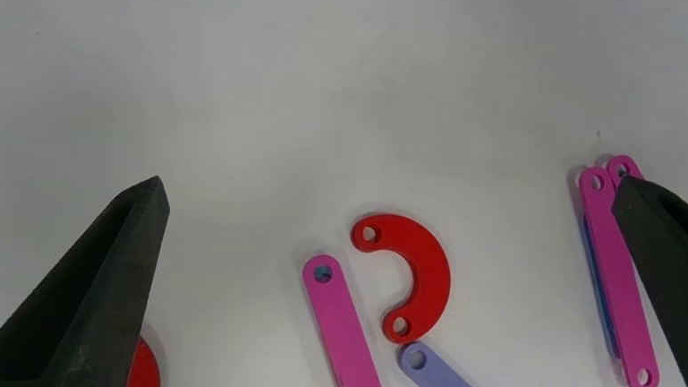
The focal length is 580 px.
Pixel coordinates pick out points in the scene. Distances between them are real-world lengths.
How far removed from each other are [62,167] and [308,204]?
0.123 meters

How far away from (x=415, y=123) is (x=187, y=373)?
0.179 m

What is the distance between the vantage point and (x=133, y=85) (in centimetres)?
29.9

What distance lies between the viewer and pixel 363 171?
315 millimetres

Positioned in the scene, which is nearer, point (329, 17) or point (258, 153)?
point (258, 153)

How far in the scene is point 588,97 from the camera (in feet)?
1.158

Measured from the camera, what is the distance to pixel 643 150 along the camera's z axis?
35.4 cm

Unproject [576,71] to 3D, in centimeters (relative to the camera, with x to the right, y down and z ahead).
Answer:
(14.3, -7.5, 35.5)

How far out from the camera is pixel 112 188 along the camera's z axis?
287mm

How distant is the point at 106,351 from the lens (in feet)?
0.292

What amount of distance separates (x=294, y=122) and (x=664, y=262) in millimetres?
231

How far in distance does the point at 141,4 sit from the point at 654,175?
314 mm

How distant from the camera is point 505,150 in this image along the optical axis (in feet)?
1.098

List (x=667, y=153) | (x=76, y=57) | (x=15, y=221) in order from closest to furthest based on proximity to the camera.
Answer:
(x=15, y=221) → (x=76, y=57) → (x=667, y=153)

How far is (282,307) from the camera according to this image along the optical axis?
0.292 meters

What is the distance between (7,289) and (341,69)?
0.201 metres

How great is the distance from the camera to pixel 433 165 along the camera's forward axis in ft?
1.062

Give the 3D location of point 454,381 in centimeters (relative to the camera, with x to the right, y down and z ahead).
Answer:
(5.8, 9.8, 29.7)

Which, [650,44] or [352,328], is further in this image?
[650,44]

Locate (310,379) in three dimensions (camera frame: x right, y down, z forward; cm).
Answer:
(-1.7, 9.4, 28.8)

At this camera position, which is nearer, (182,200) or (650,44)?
(182,200)

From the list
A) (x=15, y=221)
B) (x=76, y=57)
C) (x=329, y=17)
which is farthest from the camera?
(x=329, y=17)

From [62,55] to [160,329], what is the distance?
146 millimetres
